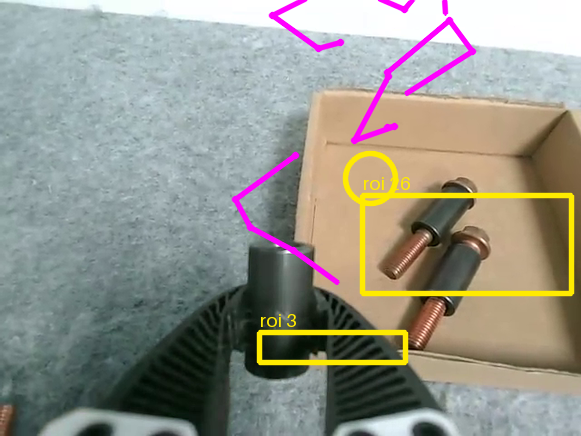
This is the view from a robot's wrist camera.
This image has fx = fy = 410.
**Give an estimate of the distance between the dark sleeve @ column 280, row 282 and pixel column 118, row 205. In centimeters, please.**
17.1 cm

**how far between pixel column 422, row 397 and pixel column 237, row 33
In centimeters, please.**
35.2 cm

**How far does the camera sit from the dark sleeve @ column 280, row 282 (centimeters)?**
11.2 cm

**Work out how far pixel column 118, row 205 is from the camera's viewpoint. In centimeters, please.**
24.6 cm

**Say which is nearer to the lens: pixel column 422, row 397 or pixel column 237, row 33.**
pixel column 422, row 397

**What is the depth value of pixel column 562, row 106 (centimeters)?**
24.1 cm

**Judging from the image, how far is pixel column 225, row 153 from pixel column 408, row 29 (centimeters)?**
20.1 cm

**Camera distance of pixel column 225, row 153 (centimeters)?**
27.4 cm

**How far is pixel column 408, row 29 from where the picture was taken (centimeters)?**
35.2 cm

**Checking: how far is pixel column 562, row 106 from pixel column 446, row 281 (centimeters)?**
13.3 cm

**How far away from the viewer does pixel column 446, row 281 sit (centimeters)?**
20.0 cm

